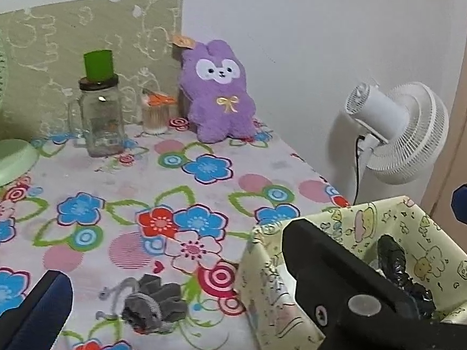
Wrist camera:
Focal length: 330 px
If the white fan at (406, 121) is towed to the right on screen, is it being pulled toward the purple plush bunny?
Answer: no
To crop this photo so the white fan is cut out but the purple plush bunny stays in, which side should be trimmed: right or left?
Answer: right
